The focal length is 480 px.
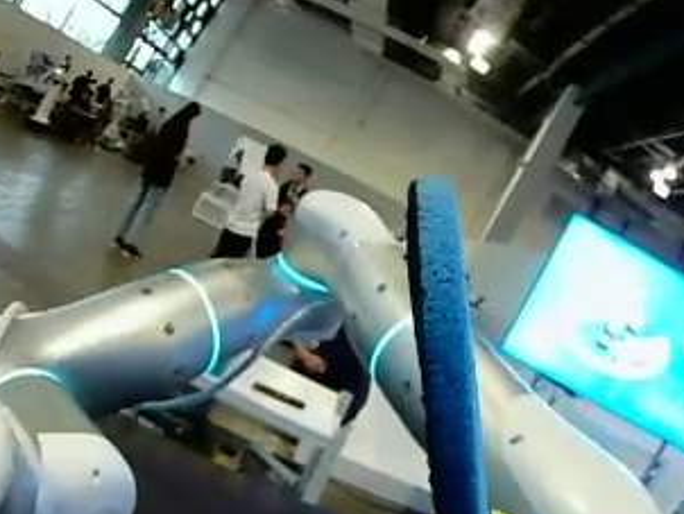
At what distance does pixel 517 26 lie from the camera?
5801 mm

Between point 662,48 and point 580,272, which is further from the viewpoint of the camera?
point 662,48

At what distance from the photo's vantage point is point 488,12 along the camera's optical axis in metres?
5.910

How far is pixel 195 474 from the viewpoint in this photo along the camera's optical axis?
92.3 centimetres

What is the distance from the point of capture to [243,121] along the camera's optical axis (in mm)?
8642

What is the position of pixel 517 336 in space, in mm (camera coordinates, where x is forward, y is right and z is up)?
(1784, 690, -310)

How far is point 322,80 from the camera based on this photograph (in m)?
8.429

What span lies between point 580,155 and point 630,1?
11.497 ft

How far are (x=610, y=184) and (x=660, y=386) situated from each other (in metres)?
6.587

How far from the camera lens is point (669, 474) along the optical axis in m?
2.414

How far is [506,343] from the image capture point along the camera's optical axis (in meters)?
1.796

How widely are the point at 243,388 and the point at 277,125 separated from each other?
7618 mm

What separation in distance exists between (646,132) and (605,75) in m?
1.153

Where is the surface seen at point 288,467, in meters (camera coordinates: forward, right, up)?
(1.790, -0.247, -0.820)

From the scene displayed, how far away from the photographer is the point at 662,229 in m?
6.738

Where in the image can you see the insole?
(449,390)

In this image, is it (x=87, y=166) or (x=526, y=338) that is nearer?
(x=526, y=338)

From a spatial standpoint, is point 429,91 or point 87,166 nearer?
point 87,166
